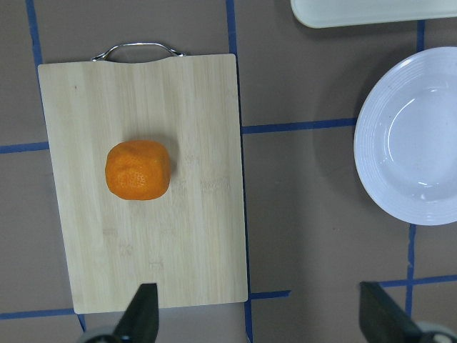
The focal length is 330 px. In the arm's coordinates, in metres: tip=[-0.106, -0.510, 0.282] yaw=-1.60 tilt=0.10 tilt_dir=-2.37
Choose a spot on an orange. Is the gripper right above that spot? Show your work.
Orange: pixel (137, 169)
Where the gripper would land: (225, 180)
Gap right in the picture ≈ -0.100 m
Gap up in the picture ≈ 0.026 m
Picture right, in the arm's axes = (cos(yaw), sin(yaw)) = (cos(-1.60), sin(-1.60)) = (-0.029, -1.000)
Picture up, in the arm's axes = (-sin(yaw), cos(yaw)) = (1.000, -0.029)
Move = gap right × picture right + gap up × picture up = -0.100 × (-0.029, -1.000) + 0.026 × (1.000, -0.029) = (0.029, 0.099) m
Target = tip + move = (-0.106, -0.510) + (0.029, 0.099) = (-0.077, -0.411) m
Length of the move = √(0.029² + 0.099²) = 0.103 m
Lined up (within 0.02 m)? 0.103 ≥ 0.02, so no
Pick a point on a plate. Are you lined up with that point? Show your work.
Plate: pixel (405, 139)
Where the gripper would land: (225, 180)
Gap right in the picture ≈ 0.244 m
Gap up in the picture ≈ 0.049 m
Picture right, in the arm's axes = (cos(yaw), sin(yaw)) = (cos(-1.60), sin(-1.60)) = (-0.029, -1.000)
Picture up, in the arm's axes = (-sin(yaw), cos(yaw)) = (1.000, -0.029)
Move = gap right × picture right + gap up × picture up = 0.244 × (-0.029, -1.000) + 0.049 × (1.000, -0.029) = (0.042, -0.245) m
Target = tip + move = (-0.106, -0.510) + (0.042, -0.245) = (-0.064, -0.755) m
Length of the move = √(0.042² + (-0.245)²) = 0.249 m
Lined up (within 0.02 m)? 0.249 ≥ 0.02, so no
